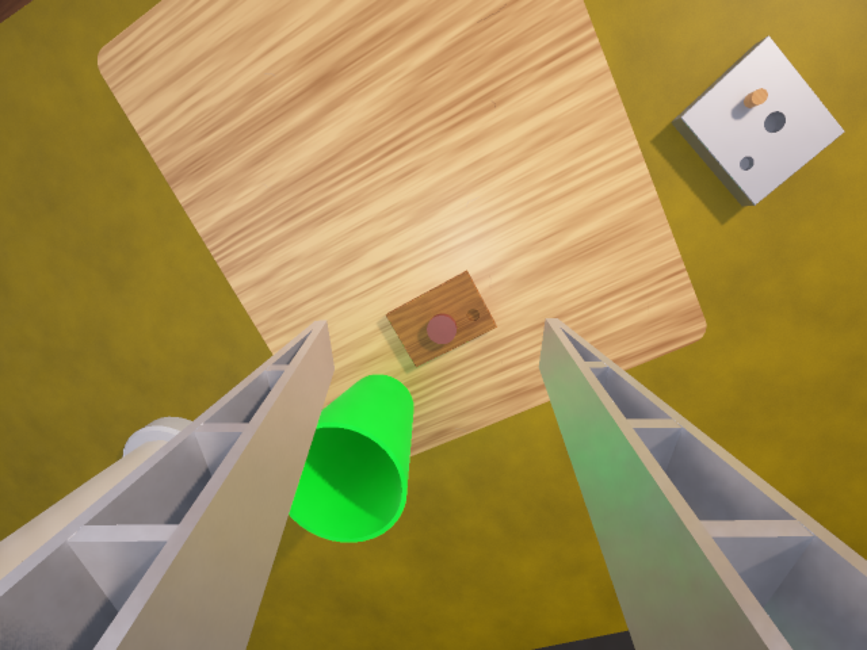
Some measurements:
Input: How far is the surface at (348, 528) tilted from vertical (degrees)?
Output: 7
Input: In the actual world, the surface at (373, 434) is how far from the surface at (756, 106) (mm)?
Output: 315
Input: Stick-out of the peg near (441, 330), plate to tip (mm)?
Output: 7
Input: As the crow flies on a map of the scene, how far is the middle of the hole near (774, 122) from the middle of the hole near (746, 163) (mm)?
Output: 27
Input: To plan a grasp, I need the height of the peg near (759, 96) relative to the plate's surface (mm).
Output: 8
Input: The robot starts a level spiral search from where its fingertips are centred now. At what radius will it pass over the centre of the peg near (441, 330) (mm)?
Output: 48
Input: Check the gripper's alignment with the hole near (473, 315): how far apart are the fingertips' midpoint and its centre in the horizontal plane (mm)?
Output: 37
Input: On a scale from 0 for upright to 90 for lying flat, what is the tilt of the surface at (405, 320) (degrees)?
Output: 90
